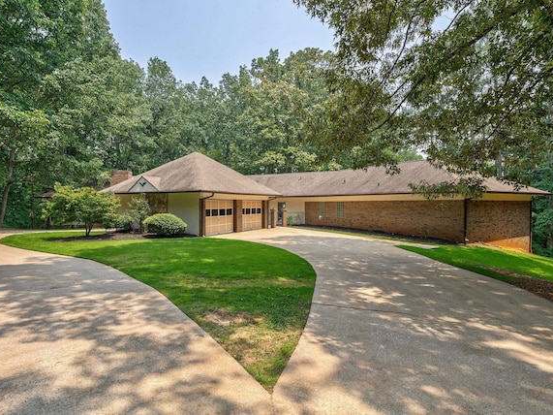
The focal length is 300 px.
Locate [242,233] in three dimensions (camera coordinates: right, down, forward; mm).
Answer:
(-2301, 1719, 19716)

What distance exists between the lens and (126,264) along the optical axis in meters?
8.69

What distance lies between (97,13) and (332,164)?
25.7 meters

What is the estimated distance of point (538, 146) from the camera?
914cm

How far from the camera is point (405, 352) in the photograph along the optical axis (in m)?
3.83

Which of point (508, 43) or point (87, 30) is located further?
point (87, 30)

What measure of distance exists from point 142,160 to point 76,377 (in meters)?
33.1

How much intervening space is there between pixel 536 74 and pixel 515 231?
1436cm

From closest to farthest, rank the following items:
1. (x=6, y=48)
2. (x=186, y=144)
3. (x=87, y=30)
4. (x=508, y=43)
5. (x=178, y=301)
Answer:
(x=178, y=301) < (x=508, y=43) < (x=6, y=48) < (x=87, y=30) < (x=186, y=144)

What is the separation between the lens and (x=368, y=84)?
7770mm

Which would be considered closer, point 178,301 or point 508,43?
point 178,301

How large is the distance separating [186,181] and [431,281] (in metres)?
13.8

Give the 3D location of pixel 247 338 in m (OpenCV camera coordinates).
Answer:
(-0.40, 1.78, 4.01)

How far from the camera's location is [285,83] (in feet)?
114

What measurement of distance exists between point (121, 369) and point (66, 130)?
22523mm

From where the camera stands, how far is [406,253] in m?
12.5

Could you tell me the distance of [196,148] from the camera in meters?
38.0

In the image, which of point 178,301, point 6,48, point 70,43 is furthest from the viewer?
point 70,43

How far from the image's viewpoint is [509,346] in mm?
4150

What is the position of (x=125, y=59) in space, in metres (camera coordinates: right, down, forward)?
(-17.92, -17.47, 34.40)

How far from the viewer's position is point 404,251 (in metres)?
13.0

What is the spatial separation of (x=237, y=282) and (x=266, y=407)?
171 inches
